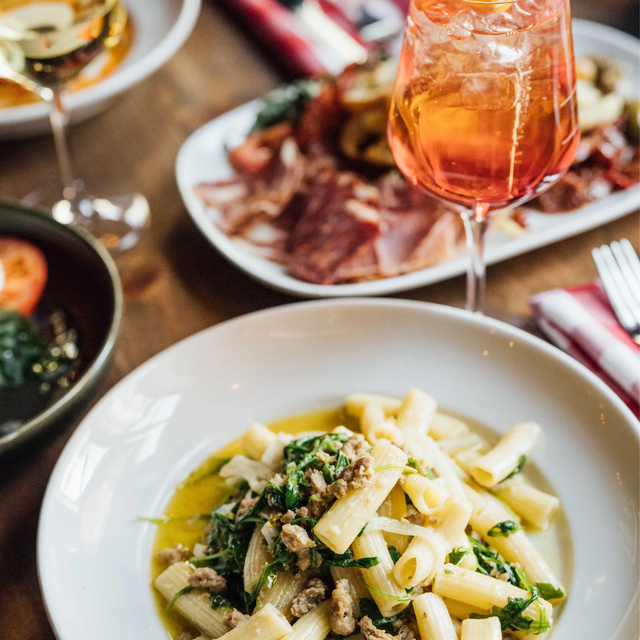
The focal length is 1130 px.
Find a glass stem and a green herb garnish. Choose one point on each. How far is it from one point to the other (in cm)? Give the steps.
Glass stem: at (476, 255), depth ~ 55.1 cm
Green herb garnish: at (286, 104), depth ~ 71.9 cm
Gap in the image plane ~ 14.4 cm
Depth gap = 71.9 - 55.1 = 16.8 cm
Straight-line distance = sqrt(gap in the image plane**2 + depth gap**2) = sqrt(14.4**2 + 16.8**2) = 22.1 cm
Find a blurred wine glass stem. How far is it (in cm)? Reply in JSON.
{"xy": [61, 142], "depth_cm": 65.6}
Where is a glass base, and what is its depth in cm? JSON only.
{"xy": [96, 212], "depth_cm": 67.1}
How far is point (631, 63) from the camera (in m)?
0.721
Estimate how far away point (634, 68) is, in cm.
71.7
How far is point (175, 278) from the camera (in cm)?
63.4
